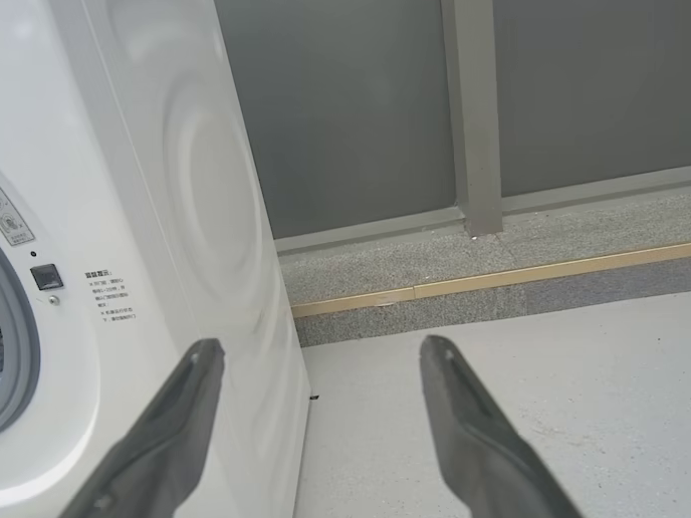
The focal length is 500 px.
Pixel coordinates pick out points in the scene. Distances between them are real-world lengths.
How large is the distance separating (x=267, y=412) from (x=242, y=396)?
0.363ft

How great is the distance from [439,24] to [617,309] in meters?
0.82

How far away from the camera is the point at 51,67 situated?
0.36m

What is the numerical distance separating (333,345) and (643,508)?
71.9 cm

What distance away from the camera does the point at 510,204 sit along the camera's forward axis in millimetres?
1460

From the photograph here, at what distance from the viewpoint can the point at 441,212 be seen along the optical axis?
147.7 cm

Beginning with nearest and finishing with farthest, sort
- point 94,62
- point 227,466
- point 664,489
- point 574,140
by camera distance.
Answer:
point 94,62, point 227,466, point 664,489, point 574,140

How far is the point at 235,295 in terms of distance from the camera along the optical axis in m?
0.63

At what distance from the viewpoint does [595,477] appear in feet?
2.36

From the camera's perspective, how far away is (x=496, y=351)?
106.7cm

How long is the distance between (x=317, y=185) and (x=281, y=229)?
172 millimetres

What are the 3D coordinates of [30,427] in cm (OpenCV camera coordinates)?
(-34.3, 18.1, 50.1)

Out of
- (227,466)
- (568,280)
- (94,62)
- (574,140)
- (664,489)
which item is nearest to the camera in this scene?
(94,62)

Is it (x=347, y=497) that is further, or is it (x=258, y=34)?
(x=258, y=34)

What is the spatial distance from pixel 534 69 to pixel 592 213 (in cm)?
40.5

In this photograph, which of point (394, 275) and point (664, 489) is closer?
point (664, 489)

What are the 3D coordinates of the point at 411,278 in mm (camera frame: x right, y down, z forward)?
(157, 48, 1203)

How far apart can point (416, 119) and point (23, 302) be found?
115.2 cm

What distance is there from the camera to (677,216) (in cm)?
125.8

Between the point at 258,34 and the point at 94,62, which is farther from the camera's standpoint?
the point at 258,34

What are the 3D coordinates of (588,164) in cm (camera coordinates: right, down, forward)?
(67.7, -26.3, 144.3)

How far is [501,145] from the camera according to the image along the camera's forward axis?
142.4 centimetres

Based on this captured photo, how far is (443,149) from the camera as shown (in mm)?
1426
